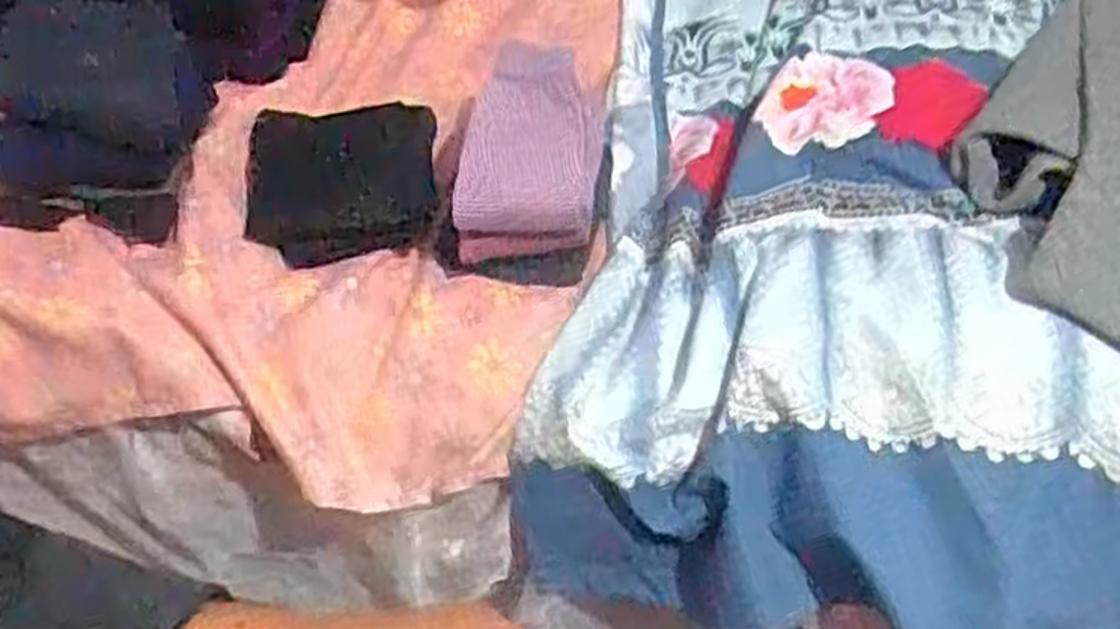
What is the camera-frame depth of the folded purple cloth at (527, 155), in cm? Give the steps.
Opposite edges: (546, 48), (514, 257)
Actual size across the view: about 12.3 cm
Apparent size = sqrt((546 - 514)^2 + (257 - 48)^2) = 211 px
Focal length: about 1100 px
Distance from the camera = focal length * actual size / apparent size = 1100 * 12.3 / 211 = 64.1 cm
